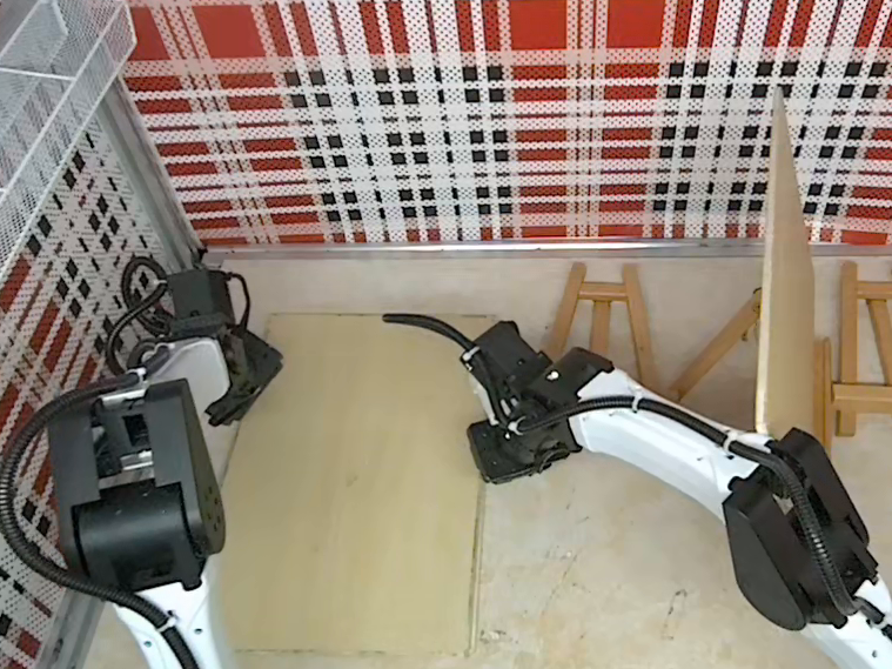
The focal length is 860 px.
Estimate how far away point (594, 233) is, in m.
1.29
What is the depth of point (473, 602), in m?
0.90
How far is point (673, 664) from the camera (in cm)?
87.0
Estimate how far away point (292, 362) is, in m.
1.10
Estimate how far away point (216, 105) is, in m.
1.09
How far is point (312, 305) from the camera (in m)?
1.18
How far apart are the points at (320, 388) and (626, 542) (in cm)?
41.8
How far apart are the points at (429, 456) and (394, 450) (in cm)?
4.3
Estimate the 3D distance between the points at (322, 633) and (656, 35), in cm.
76.5
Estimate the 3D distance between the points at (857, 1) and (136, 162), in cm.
90.9
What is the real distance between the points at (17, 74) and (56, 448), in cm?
42.9
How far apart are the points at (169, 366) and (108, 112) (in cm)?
51.9
